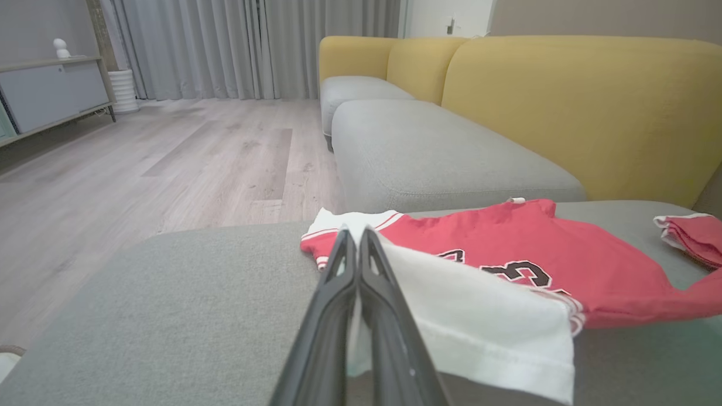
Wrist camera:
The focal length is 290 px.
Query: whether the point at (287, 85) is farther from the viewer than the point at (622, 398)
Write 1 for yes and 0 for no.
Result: 1
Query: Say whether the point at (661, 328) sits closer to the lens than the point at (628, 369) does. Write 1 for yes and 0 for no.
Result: 0
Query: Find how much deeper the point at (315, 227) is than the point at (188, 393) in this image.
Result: 197 mm
